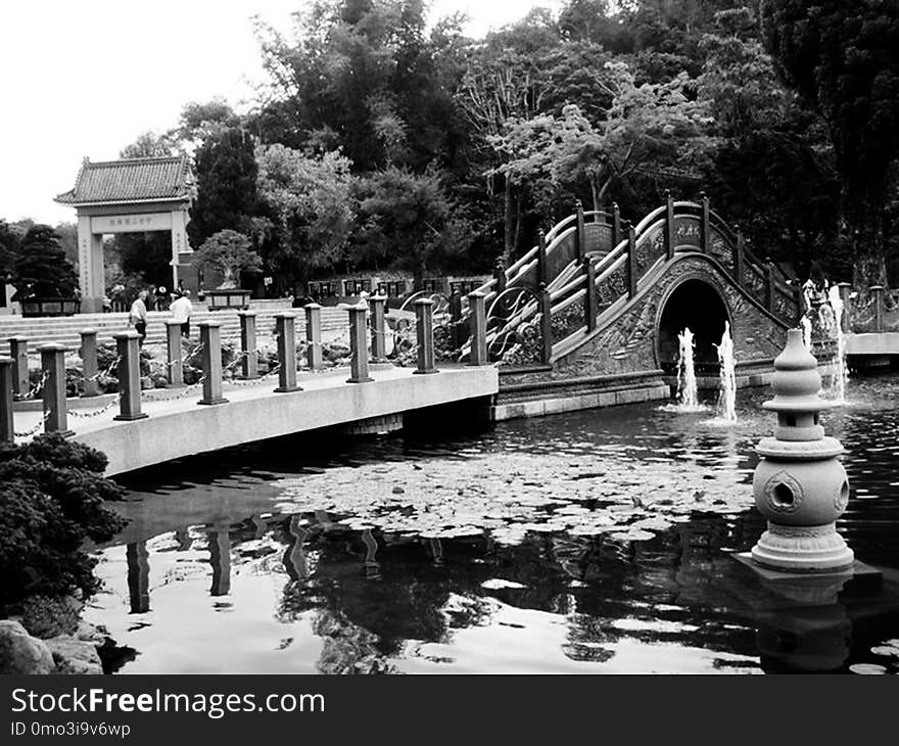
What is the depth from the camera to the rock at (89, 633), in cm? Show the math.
Edge pixels: (78, 623), (109, 637)
Actual span parallel to the image plane ~ 16.4 cm
Apparent span = sqrt((109 - 78)**2 + (637 - 623)**2) = 34 px
Focal length ~ 1130 px
Distance = focal length * actual span / apparent span = 1130 * 16.4 / 34 = 545.1 cm
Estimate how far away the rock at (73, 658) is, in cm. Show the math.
Edge pixels: (45, 641), (102, 673)
Actual span parallel to the image plane ~ 28.8 cm
Apparent span = sqrt((102 - 45)**2 + (673 - 641)**2) = 65 px
Distance = focal length * actual span / apparent span = 1130 * 28.8 / 65 = 500.7 cm
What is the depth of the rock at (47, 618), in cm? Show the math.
Edge pixels: (20, 621), (81, 616)
Actual span parallel to the image plane ~ 29.3 cm
Apparent span = sqrt((81 - 20)**2 + (621 - 616)**2) = 61 px
Distance = focal length * actual span / apparent span = 1130 * 29.3 / 61 = 542.8 cm
